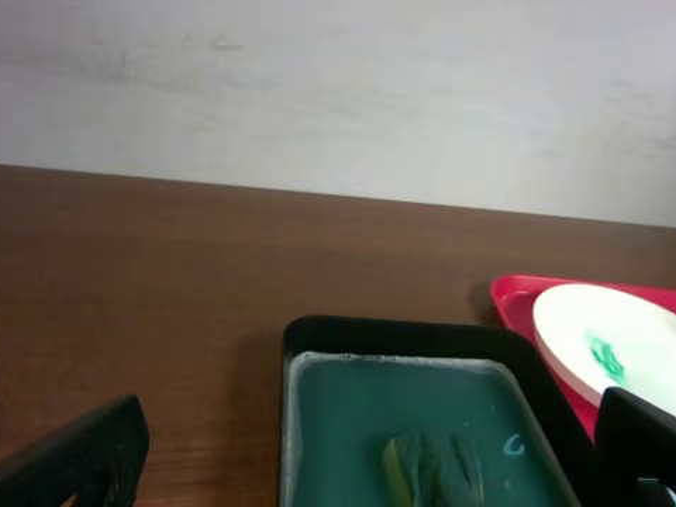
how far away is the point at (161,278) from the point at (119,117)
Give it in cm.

About 25.0 centimeters

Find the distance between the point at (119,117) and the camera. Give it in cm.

About 55.6 centimeters

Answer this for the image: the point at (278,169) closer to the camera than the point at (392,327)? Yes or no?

No

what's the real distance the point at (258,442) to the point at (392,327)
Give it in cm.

About 11.9 centimeters

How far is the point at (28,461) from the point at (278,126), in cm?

About 54.6 centimeters

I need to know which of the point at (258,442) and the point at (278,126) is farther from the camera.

The point at (278,126)

